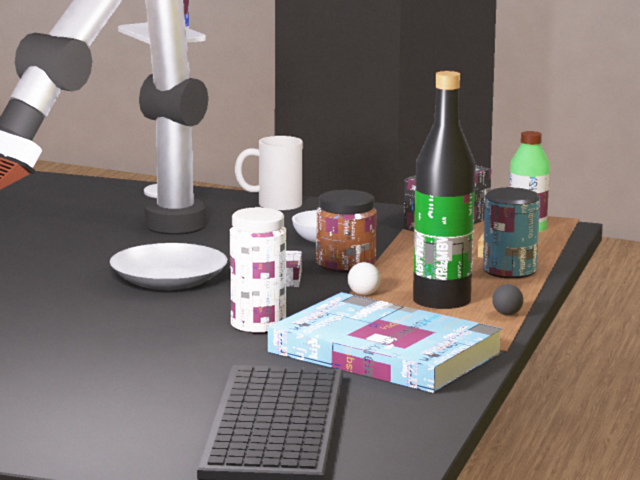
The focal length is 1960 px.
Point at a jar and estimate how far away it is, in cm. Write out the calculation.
Pixel: (258, 269)
Edges: (258, 208), (258, 333)
Apparent span = 333 - 208 = 125 px
Actual span ≈ 15.5 cm
Distance = focal length * actual span / apparent span = 1960 * 15.5 / 125 = 243.0 cm
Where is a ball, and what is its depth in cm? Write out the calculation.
Pixel: (364, 278)
Edges: (348, 279), (380, 279)
Apparent span = 380 - 348 = 32 px
Actual span ≈ 4.2 cm
Distance = focal length * actual span / apparent span = 1960 * 4.2 / 32 = 257.2 cm
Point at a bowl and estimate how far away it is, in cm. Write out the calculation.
Pixel: (168, 265)
Edges: (112, 266), (223, 266)
Apparent span = 223 - 112 = 111 px
Actual span ≈ 14.8 cm
Distance = focal length * actual span / apparent span = 1960 * 14.8 / 111 = 261.3 cm
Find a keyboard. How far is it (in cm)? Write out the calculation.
Pixel: (273, 424)
Edges: (213, 422), (333, 426)
Apparent span = sqrt((333 - 213)^2 + (426 - 422)^2) = 120 px
Actual span ≈ 13.0 cm
Distance = focal length * actual span / apparent span = 1960 * 13.0 / 120 = 212.3 cm
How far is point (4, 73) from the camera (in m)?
6.18
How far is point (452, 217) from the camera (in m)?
2.50
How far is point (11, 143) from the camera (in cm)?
250.8
